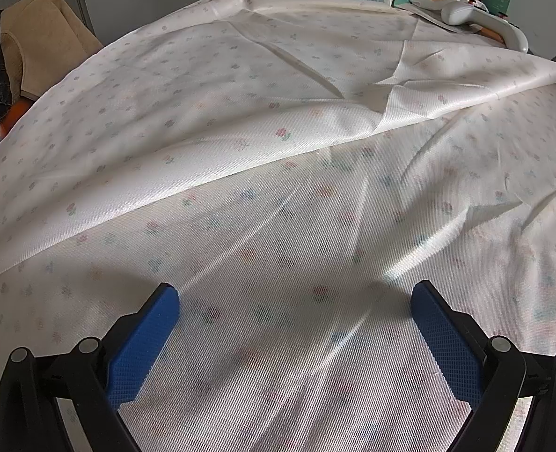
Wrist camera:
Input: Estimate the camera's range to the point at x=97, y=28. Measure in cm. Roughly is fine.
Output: 110 cm.
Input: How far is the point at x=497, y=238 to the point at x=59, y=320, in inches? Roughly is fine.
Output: That's roughly 9 in.
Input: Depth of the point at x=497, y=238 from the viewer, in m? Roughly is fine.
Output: About 0.12 m.
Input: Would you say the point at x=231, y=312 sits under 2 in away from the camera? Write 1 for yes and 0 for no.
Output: 0
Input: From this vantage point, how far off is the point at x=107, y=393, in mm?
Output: It's about 58 mm away.
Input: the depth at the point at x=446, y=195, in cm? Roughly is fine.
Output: It's roughly 14 cm from the lens.
